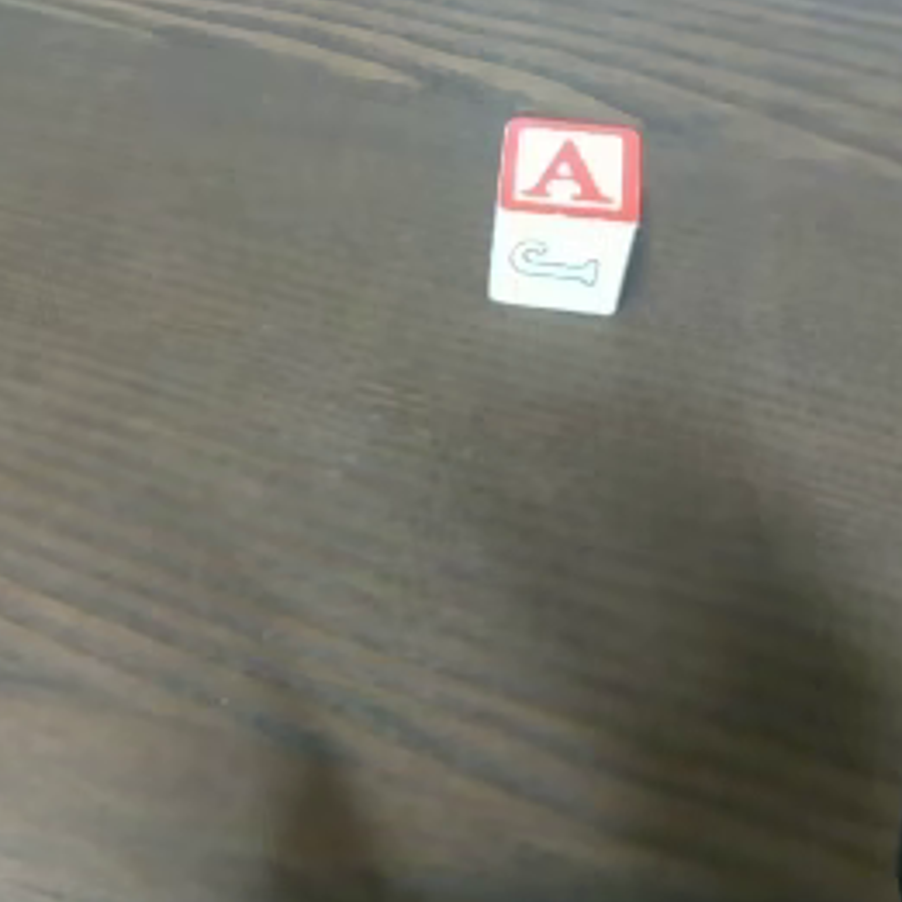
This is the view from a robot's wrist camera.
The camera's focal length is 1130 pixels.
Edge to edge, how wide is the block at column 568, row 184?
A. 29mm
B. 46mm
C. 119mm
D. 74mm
A
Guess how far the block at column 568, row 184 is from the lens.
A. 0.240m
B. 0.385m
A
